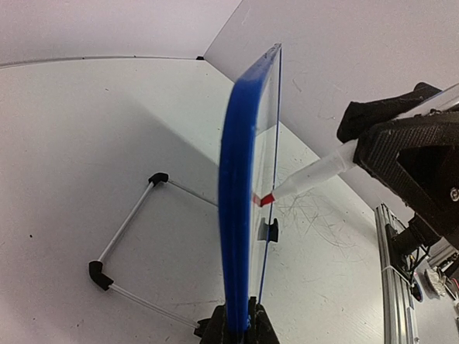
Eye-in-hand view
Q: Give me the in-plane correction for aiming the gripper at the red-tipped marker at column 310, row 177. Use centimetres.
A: 2.7 cm to the right, 4.4 cm up
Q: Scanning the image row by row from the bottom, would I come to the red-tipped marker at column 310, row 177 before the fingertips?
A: no
